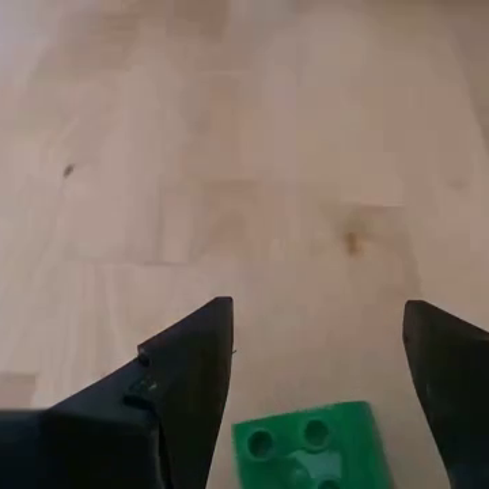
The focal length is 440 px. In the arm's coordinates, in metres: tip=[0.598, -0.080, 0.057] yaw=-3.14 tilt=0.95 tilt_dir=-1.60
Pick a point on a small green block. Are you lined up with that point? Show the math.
Small green block: pixel (307, 442)
Where the gripper would land if lowered vertically: (300, 388)
Error right in the picture ~ 0.000 m
Error up in the picture ~ -0.021 m
Picture right, in the arm's axes = (cos(yaw), sin(yaw)) = (cos(-3.14), sin(-3.14)) = (-1.000, -0.002)
Picture up, in the arm's axes = (-sin(yaw), cos(yaw)) = (0.002, -1.000)
Move = error right * picture right + error up * picture up = 0.000 * (-1.000, -0.002) + (-0.021) * (0.002, -1.000) = (0.000, 0.021) m
New position = tip + move = (0.598, -0.080) + (0.000, 0.021) = (0.598, -0.059) m
Length of the move = sqrt(0.000**2 + 0.021**2) = 0.021 m
Lined up (within 0.02 m)? 0.021 >= 0.02, so no
